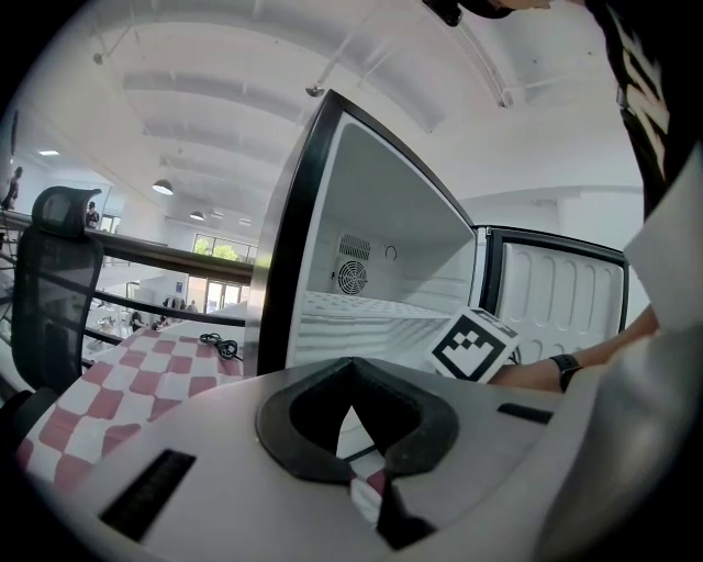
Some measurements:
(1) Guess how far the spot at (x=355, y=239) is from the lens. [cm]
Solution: 38.3
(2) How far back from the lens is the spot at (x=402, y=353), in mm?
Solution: 426
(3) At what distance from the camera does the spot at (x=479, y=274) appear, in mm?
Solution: 308
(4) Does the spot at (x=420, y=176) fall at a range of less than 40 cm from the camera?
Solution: Yes.
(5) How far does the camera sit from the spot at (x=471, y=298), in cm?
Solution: 31.5
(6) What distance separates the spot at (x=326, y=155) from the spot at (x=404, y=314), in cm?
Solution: 21.4
